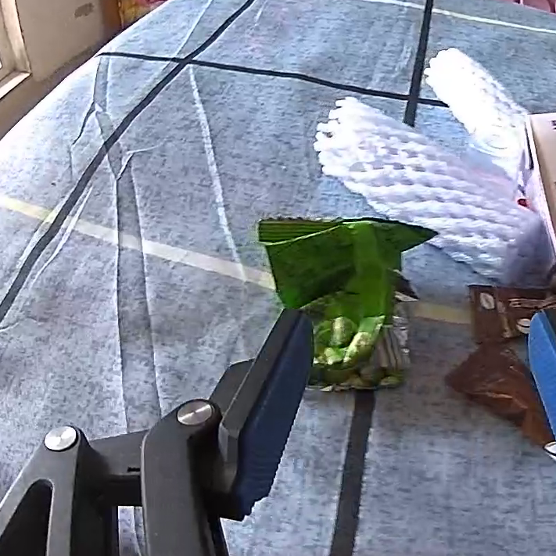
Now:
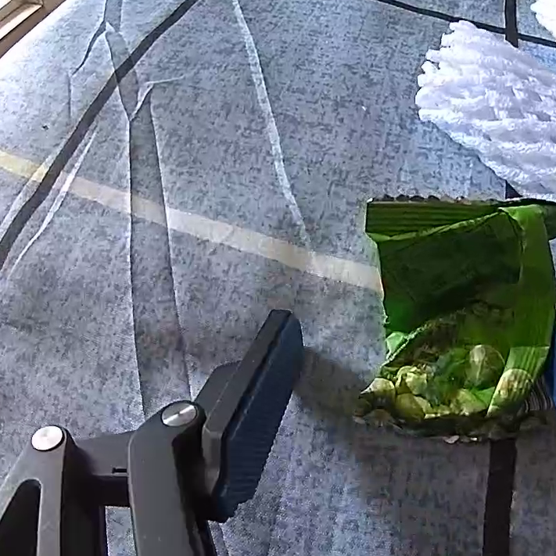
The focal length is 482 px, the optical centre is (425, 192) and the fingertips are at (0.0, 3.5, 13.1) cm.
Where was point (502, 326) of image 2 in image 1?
[355, 305]
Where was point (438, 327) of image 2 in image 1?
[312, 307]
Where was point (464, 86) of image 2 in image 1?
[344, 148]
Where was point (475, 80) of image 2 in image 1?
[351, 143]
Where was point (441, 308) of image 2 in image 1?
[317, 294]
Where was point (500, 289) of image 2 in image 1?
[355, 280]
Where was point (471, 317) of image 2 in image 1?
[334, 299]
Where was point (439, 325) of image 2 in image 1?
[313, 306]
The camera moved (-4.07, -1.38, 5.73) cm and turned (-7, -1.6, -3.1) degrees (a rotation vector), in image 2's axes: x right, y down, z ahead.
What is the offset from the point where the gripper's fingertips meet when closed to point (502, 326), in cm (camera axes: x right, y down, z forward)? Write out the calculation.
Match in image 1: (355, 305)
Lens distortion: small
With the camera's turn undone = (355, 305) rotated by (7, 1.6, 3.1) degrees = (366, 241)
Disparity in x = 366 - 502 = -136 px
Pixels from centre = 366 - 425 = -59 px
Depth = (focal length * move right - pixels from centre * move ahead) / disparity = (482 * (-4.07) - (-59) * 5.73) / (-136) = (-1961.74 - (-338.07)) / (-136) = -1623.67 / (-136) = 11.9 cm
Right of the camera = (x - centre x) * depth / focal length = (502 - 425) * 11.9 / 482 = 1.9 cm
Down from the camera = (y - centre y) * depth / focal length = (326 - 192) * 11.9 / 482 = 3.3 cm
From the fingertips = (right, down, depth) - fingertips = (1.9, 3.3, 11.9) - (0.0, 3.5, 13.1) = (1.9, -0.2, -1.2) cm
If I closed now, would that point be between the fingertips? yes
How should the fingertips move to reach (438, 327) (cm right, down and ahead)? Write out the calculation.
Match in image 1: (312, 307)
Lens distortion: small
With the camera's turn undone = (312, 307) rotated by (7, 1.6, 3.1) degrees = (324, 240)
Disparity in x = 324 - 438 = -114 px
Pixels from centre = 324 - 425 = -101 px
Depth = (focal length * move right - pixels from centre * move ahead) / disparity = (482 * (-4.07) - (-101) * 5.73) / (-114) = (-1961.74 - (-578.73)) / (-114) = -1383.01 / (-114) = 12.1 cm
Right of the camera = (x - centre x) * depth / focal length = (438 - 425) * 12.1 / 482 = 0.3 cm
Down from the camera = (y - centre y) * depth / focal length = (327 - 192) * 12.1 / 482 = 3.4 cm
From the fingertips = (right, down, depth) - fingertips = (0.3, 3.4, 12.1) - (0.0, 3.5, 13.1) = (0.3, -0.1, -1.0) cm
If I closed now, would that point be between the fingertips? yes
